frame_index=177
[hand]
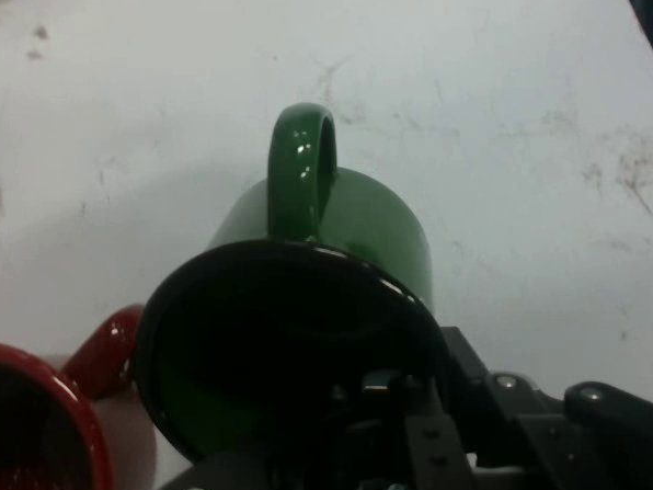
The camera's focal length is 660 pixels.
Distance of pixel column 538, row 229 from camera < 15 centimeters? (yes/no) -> no
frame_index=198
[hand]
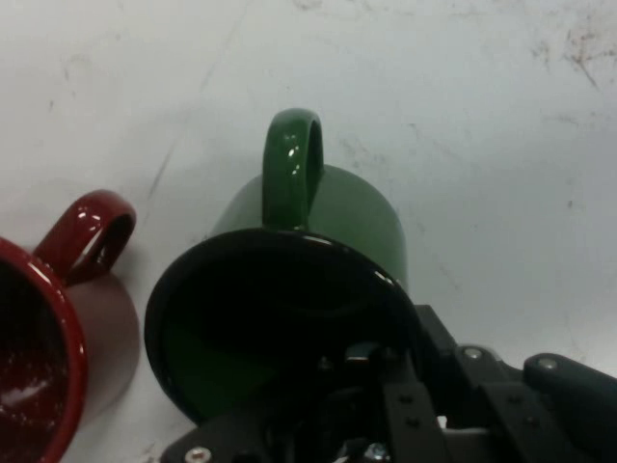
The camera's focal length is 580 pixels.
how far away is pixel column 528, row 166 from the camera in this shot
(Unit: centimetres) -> 28.3
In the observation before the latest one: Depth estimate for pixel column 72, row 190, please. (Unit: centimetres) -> 31.1
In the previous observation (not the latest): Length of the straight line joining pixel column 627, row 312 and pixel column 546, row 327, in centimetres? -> 3.7
